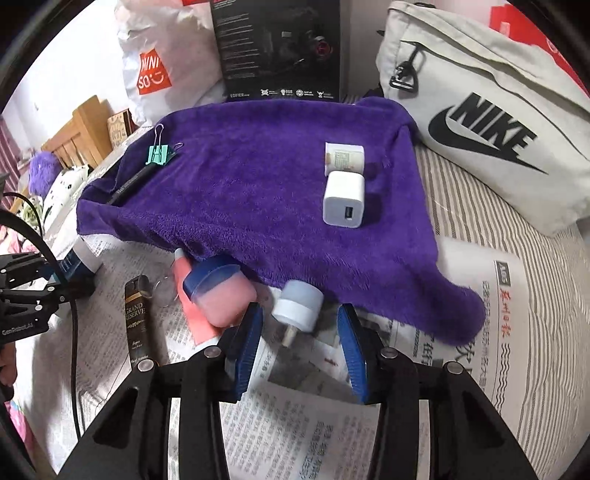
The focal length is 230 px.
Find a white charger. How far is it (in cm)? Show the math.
Pixel: (344, 199)
Endpoints: (323, 197), (364, 200)
Span in pixels = √((364 − 323)² + (200 − 197)²) = 41 px
True span ≈ 2.6 cm
Depth = focal length × true span ÷ span in pixels = 230 × 2.6 ÷ 41 = 14.6 cm
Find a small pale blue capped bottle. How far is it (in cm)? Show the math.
Pixel: (298, 304)
Endpoints: (273, 307), (316, 321)
Span in pixels = √((316 − 273)² + (321 − 307)²) = 45 px
True span ≈ 2.3 cm
Depth = focal length × true span ÷ span in pixels = 230 × 2.3 ÷ 45 = 11.8 cm
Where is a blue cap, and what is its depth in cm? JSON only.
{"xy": [212, 271], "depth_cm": 11.9}
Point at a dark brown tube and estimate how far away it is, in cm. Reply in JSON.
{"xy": [135, 317], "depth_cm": 11.8}
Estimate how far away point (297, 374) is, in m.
0.109
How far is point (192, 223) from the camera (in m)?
0.123
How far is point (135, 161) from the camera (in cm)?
22.1
